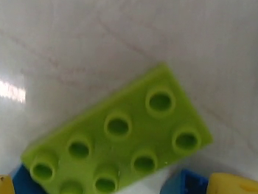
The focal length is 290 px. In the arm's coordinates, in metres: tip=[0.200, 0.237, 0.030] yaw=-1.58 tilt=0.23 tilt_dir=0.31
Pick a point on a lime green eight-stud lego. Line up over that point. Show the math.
Lime green eight-stud lego: pixel (117, 139)
Going straight down, the gripper lands at: (111, 174)
Gap right in the image ≈ 0.002 m
Gap up in the image ≈ 0.014 m
Image right, in the arm's axes = (cos(yaw), sin(yaw)) = (cos(-1.58), sin(-1.58)) = (-0.009, -1.000)
Image up, in the arm's axes = (-sin(yaw), cos(yaw)) = (1.000, -0.009)
Move = gap right · image right + gap up · image up = 0.002 · (-0.009, -1.000) + 0.014 · (1.000, -0.009) = (0.014, -0.002) m
New position = tip + move = (0.200, 0.237) + (0.014, -0.002) = (0.214, 0.235) m
Distance to move = √(0.014² + (-0.002)²) = 0.014 m
Already lined up (within 0.02 m)? 0.014 < 0.02, so yes
